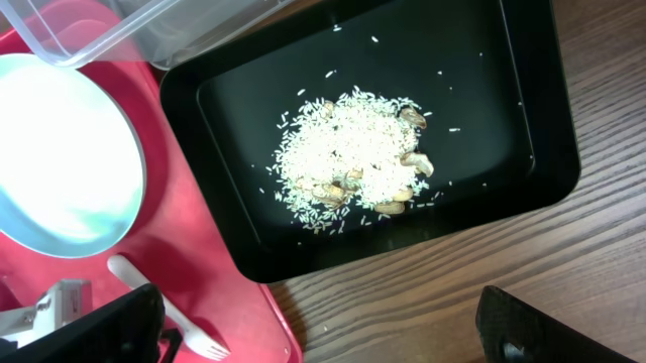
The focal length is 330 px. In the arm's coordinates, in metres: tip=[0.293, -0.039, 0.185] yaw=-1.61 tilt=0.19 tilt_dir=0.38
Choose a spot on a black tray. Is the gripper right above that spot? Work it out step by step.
Black tray: at (506, 160)
Where the gripper would land: (339, 166)
Error right in the picture ≈ 0.136 m
Error up in the picture ≈ 0.008 m
Picture right, in the arm's axes = (cos(yaw), sin(yaw)) = (cos(-1.61), sin(-1.61)) = (-0.039, -0.999)
Picture up, in the arm's axes = (-sin(yaw), cos(yaw)) = (0.999, -0.039)
Move = error right · picture right + error up · picture up = 0.136 · (-0.039, -0.999) + 0.008 · (0.999, -0.039) = (0.003, -0.136) m
Goal = tip + move = (0.293, -0.039) + (0.003, -0.136) = (0.296, -0.175) m
Distance to move = √(0.003² + (-0.136)²) = 0.136 m
Lined up (within 0.02 m)? 0.136 ≥ 0.02, so no
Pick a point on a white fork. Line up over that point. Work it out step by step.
White fork: at (198, 341)
Where the gripper would land: (339, 166)
Error right in the picture ≈ -0.144 m
Error up in the picture ≈ -0.191 m
Picture right, in the arm's axes = (cos(yaw), sin(yaw)) = (cos(-1.61), sin(-1.61)) = (-0.039, -0.999)
Picture up, in the arm's axes = (-sin(yaw), cos(yaw)) = (0.999, -0.039)
Move = error right · picture right + error up · picture up = -0.144 · (-0.039, -0.999) + (-0.191) · (0.999, -0.039) = (-0.185, 0.151) m
Goal = tip + move = (0.293, -0.039) + (-0.185, 0.151) = (0.108, 0.112) m
Distance to move = √((-0.185)² + 0.151²) = 0.239 m
Lined up to begin with (within 0.02 m)? 0.239 ≥ 0.02, so no
